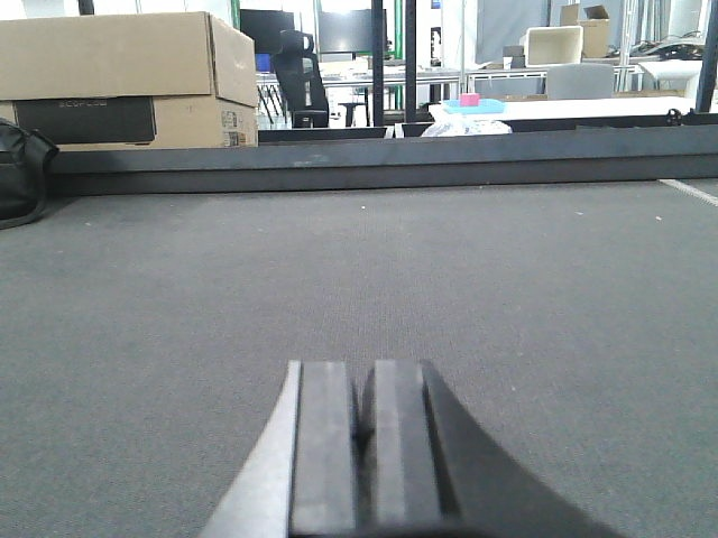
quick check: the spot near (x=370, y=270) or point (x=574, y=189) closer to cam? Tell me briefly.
The spot near (x=370, y=270) is closer to the camera.
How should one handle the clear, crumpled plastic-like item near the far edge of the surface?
It should be grasped gently, as it appears thin and flexible.
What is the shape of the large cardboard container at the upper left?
It is a rectangular box.
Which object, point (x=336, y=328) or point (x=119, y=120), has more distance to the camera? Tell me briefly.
Point (x=119, y=120).
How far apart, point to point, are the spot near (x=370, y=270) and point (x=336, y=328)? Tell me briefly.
About 13.1 centimetres, straight-line.
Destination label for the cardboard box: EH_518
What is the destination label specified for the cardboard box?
The destination label specified for the cardboard box is EH_518.
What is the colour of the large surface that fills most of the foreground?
Dark grey
